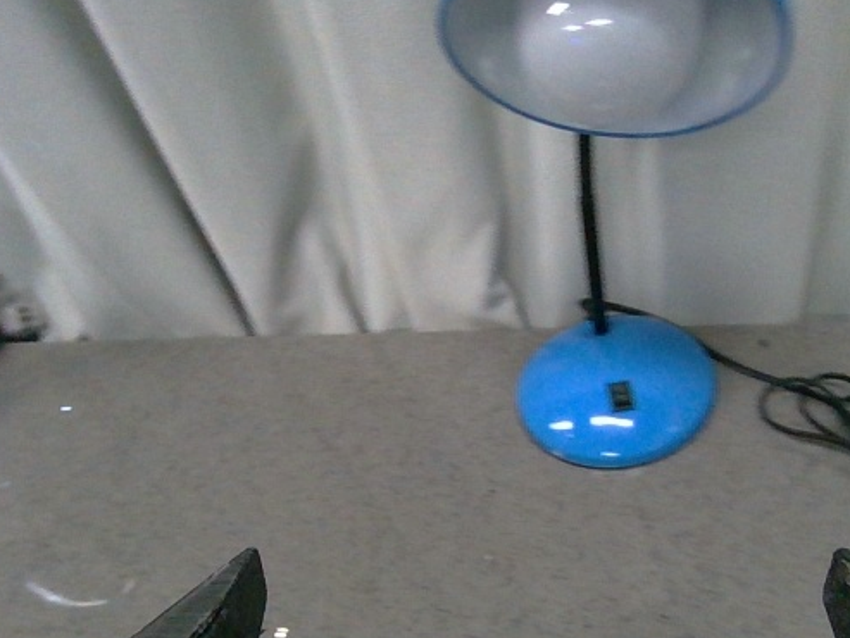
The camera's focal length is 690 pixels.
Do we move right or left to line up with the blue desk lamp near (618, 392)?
right
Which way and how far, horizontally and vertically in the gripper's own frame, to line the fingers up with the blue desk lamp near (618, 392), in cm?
right: 8.4 / down: 14.2
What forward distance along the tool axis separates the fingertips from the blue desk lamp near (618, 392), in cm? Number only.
31.9
